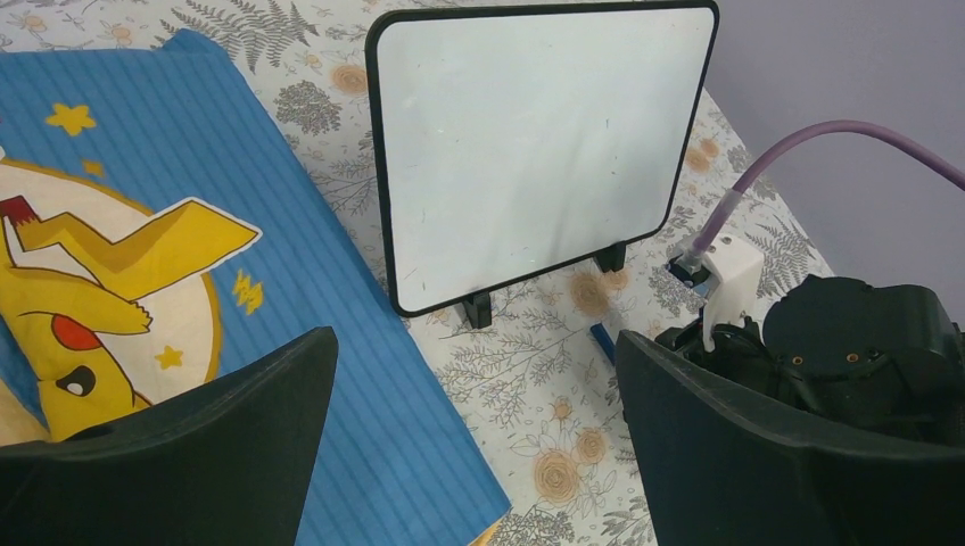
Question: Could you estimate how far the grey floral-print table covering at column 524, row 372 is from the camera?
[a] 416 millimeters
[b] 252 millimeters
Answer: a

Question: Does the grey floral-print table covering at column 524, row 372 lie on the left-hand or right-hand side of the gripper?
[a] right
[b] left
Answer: a

